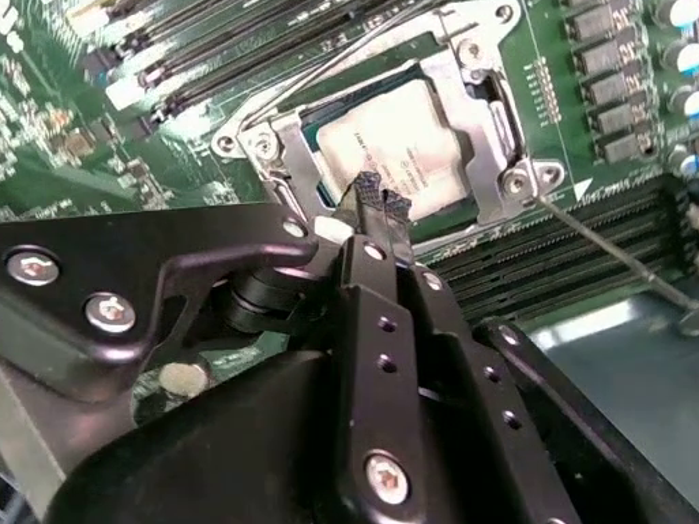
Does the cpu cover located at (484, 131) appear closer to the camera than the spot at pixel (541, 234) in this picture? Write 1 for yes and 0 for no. 1
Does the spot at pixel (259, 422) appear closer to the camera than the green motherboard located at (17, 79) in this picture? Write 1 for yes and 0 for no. 1
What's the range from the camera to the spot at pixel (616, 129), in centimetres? That's 17.0 centimetres.
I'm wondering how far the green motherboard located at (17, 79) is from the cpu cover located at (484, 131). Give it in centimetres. ~14.6 centimetres
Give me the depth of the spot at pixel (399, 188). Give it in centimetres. Approximately 17.8 centimetres.
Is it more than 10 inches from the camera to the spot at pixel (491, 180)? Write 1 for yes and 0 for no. 0
